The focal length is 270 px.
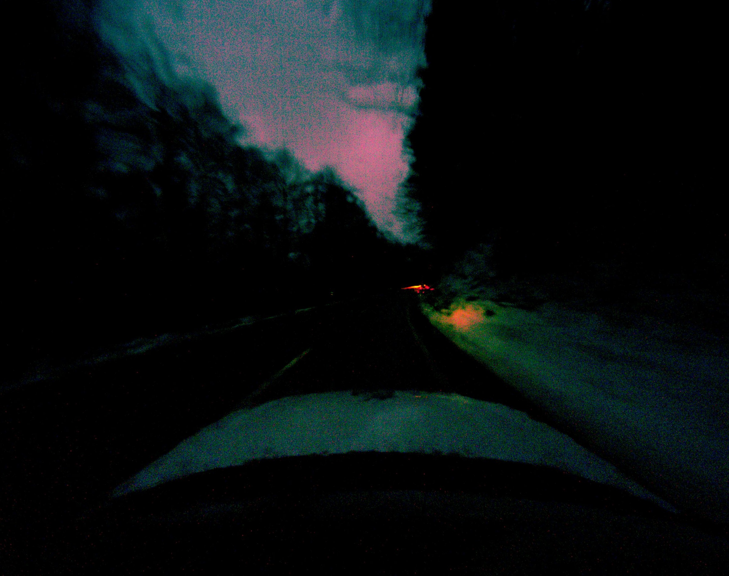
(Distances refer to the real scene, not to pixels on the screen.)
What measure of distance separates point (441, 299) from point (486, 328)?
4.76m

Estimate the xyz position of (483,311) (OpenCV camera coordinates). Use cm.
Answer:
(410, 90, 985)

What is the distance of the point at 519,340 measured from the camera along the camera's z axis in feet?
21.2

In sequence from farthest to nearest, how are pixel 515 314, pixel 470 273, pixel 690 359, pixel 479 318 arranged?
pixel 470 273, pixel 479 318, pixel 515 314, pixel 690 359

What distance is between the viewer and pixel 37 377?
5003 mm

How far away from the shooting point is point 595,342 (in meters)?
5.13

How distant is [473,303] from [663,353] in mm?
6264

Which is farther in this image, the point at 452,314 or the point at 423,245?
the point at 423,245

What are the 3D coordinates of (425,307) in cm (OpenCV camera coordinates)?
(340, 128, 1656)

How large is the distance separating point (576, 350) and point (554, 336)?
1.09 metres

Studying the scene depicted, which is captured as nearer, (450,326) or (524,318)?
(524,318)

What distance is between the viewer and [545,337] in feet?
20.5

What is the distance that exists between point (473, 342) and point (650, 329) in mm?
3175

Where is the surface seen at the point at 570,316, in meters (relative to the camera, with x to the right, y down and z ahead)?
(5.16, 0.77, 7.02)

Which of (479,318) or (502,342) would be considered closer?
(502,342)

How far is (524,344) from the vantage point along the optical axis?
607 cm

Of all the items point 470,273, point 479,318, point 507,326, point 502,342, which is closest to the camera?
point 502,342

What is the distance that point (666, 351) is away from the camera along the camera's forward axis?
410cm

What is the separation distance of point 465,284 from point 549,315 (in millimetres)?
4006

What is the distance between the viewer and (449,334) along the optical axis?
793 cm

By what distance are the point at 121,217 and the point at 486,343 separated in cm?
1524

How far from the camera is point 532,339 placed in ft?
20.6

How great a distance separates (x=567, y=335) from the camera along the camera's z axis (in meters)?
5.89
